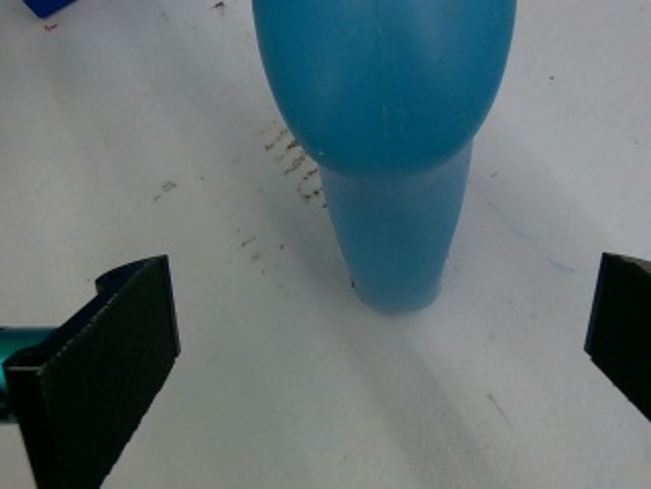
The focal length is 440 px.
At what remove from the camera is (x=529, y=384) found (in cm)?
19.7

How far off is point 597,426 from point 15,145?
0.38 metres

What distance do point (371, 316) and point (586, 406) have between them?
0.10 metres

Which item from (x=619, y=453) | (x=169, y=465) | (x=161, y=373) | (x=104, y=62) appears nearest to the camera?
(x=161, y=373)

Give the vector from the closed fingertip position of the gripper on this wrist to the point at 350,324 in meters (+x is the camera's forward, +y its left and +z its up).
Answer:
(0.107, -0.002, -0.031)

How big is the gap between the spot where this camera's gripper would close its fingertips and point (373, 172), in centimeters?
3.5

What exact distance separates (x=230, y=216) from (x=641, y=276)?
0.678 feet

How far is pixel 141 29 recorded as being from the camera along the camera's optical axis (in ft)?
1.05

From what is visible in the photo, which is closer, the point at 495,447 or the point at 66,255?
the point at 495,447

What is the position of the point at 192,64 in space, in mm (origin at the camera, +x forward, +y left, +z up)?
(299, 90, 122)

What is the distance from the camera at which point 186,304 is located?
9.38 inches

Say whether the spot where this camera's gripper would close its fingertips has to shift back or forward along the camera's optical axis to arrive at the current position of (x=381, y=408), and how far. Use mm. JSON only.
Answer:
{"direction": "forward", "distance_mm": 91}

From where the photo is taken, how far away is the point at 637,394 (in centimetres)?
8.1

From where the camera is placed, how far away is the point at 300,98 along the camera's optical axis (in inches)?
3.21

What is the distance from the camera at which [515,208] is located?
0.23 meters

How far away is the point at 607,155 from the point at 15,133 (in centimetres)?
37.0

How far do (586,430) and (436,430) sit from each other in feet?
0.21

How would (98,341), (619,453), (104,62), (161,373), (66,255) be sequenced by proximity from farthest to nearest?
(104,62) → (66,255) → (619,453) → (161,373) → (98,341)

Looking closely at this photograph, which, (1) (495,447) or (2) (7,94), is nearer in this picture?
(1) (495,447)

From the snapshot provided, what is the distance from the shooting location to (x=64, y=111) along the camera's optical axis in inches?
11.97

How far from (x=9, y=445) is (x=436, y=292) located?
231 millimetres

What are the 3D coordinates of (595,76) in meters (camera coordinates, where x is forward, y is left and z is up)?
(0.245, -0.152, 0.095)

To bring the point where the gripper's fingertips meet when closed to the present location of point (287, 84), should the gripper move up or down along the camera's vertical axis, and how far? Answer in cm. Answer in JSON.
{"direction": "up", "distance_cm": 3.8}

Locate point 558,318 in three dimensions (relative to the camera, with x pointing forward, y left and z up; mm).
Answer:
(204, -109, -35)

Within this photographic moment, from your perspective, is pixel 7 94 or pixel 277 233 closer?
pixel 277 233

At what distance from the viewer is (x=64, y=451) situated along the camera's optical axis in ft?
0.20

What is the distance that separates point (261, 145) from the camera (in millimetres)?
266
